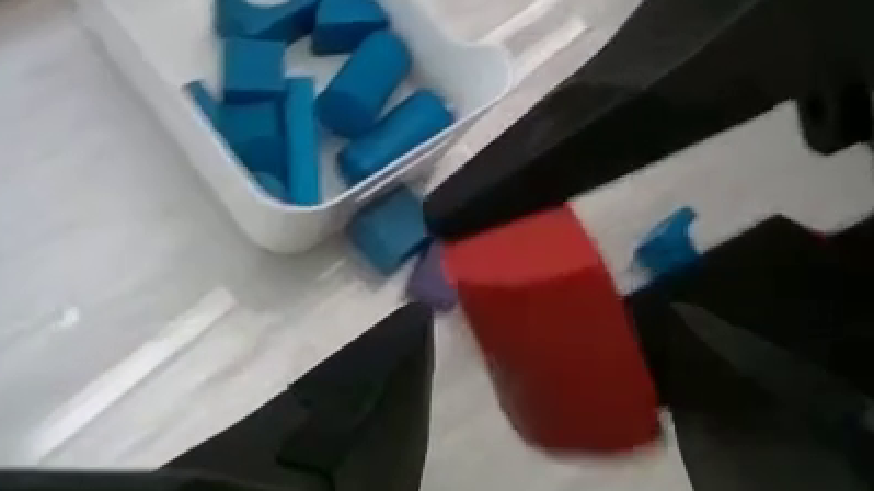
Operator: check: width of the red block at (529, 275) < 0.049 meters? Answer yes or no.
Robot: yes
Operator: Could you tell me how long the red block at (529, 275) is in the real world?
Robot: 0.038 meters
